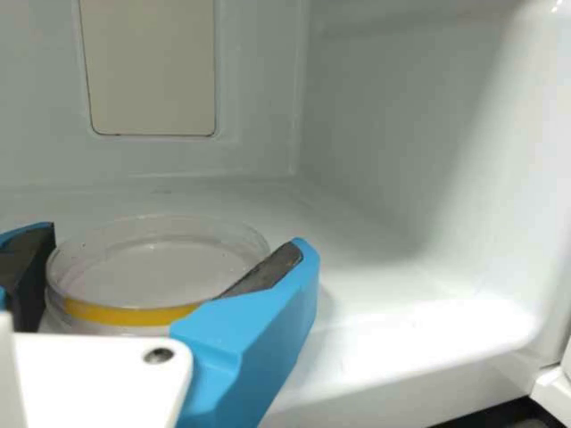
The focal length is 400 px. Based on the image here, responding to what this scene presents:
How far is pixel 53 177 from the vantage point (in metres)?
0.296

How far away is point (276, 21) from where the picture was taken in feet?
1.025

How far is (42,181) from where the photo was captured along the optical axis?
29.4 cm
